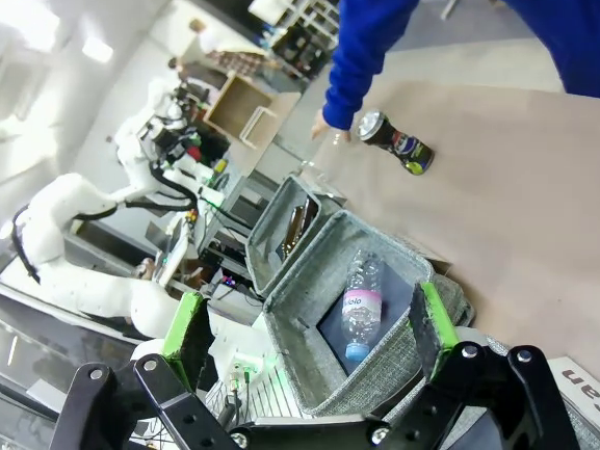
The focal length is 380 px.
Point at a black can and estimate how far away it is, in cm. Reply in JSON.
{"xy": [376, 132], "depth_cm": 57.3}
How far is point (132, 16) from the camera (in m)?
3.883
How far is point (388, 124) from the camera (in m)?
0.572
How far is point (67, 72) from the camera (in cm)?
323.0
